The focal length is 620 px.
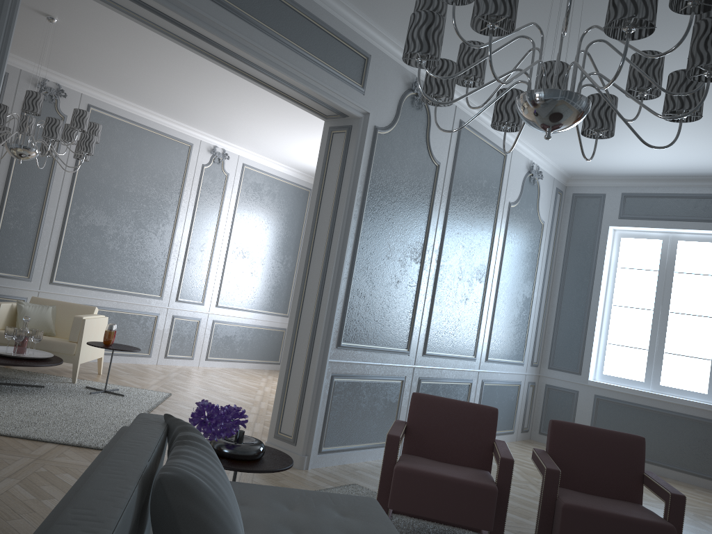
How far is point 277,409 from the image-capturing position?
389 cm

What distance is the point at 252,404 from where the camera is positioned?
18.3ft

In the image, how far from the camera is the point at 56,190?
19.8 ft

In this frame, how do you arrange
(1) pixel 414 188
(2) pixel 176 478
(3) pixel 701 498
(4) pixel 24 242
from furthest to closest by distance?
(4) pixel 24 242
(3) pixel 701 498
(1) pixel 414 188
(2) pixel 176 478

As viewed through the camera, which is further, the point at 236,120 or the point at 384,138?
the point at 236,120

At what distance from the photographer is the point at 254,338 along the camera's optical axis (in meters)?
8.16

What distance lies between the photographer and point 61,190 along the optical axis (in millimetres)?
6073

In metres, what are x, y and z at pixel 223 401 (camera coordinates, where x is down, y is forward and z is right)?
(1.29, 5.48, -1.18)

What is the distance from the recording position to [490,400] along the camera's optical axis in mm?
5543

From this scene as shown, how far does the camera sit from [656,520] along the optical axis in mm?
2491

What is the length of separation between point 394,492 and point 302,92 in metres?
2.22

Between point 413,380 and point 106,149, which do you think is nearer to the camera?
point 413,380

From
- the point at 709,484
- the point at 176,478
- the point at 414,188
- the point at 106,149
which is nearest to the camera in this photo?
the point at 176,478

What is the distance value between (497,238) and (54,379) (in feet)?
12.9

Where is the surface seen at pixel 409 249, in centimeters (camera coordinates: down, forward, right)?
(-4, 438, 38)

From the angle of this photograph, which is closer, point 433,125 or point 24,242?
point 433,125

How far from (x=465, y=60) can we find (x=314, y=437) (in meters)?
2.41

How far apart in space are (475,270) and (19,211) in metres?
4.24

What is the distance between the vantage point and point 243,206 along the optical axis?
785 centimetres

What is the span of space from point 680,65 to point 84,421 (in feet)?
13.9

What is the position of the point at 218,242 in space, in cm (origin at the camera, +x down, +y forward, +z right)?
(-17, 759, -169)

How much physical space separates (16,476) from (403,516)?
1.82 metres

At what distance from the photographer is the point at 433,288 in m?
4.66
